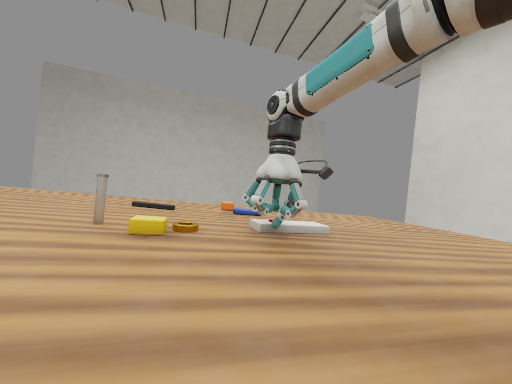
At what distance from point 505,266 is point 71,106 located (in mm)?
11255

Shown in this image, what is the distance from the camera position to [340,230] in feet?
2.099

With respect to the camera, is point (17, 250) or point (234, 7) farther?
point (234, 7)

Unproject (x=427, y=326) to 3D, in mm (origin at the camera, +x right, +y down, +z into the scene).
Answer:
(138, 108, 169)

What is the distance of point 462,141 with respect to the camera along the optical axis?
177.96 inches

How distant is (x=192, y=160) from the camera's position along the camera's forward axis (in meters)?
9.274

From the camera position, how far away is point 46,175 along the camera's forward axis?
25.971 feet

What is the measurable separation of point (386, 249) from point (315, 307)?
13.45 inches

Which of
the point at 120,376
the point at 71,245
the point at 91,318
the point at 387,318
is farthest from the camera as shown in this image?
the point at 71,245

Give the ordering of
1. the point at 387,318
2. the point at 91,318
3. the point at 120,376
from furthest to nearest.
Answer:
the point at 387,318
the point at 91,318
the point at 120,376

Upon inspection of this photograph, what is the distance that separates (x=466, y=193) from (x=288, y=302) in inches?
237.04

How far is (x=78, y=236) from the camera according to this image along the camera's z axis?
31.0 cm

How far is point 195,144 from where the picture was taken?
928.4cm

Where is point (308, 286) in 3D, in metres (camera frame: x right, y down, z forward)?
(0.055, 0.099, 0.221)

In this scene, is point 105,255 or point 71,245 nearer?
point 105,255

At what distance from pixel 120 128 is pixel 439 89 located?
1046.8 cm

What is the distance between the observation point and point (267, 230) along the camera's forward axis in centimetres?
47.8

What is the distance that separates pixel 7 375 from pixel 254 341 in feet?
0.386

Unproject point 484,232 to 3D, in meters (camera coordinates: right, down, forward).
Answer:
(4.377, 0.776, 4.034)

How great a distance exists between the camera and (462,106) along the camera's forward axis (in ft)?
15.036

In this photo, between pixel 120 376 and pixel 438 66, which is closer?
pixel 120 376

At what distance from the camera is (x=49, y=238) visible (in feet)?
0.945

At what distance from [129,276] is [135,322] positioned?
7.6 centimetres
